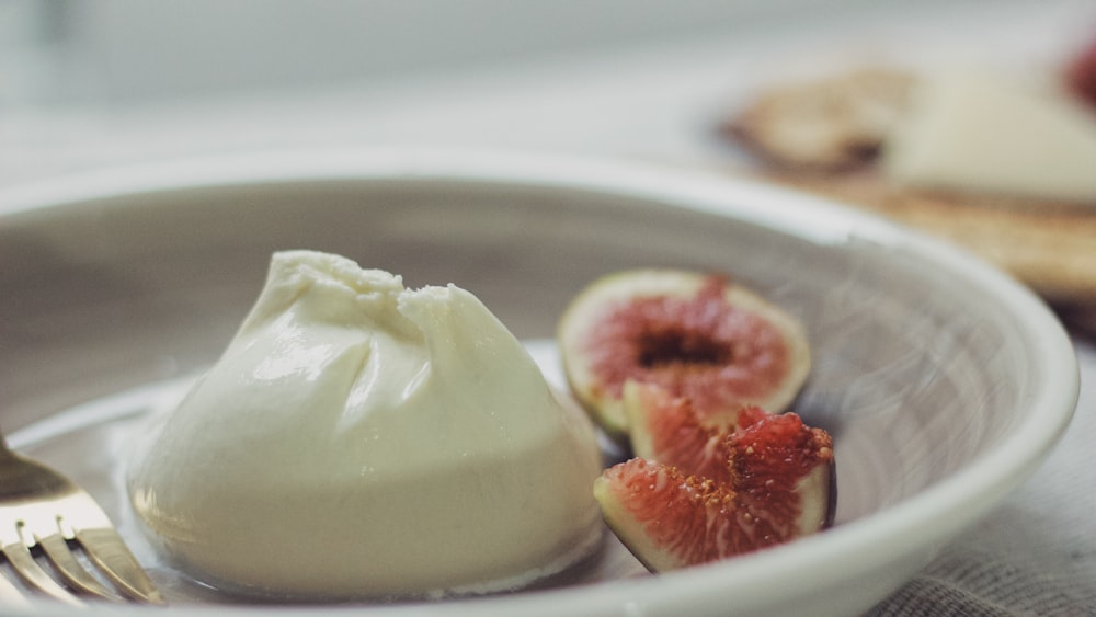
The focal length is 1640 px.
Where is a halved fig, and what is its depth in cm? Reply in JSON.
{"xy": [680, 344], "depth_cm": 35.2}
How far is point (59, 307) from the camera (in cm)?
32.3
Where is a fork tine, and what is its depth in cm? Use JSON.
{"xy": [118, 563], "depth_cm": 25.2}
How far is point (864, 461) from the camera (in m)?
0.281
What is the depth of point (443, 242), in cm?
35.3
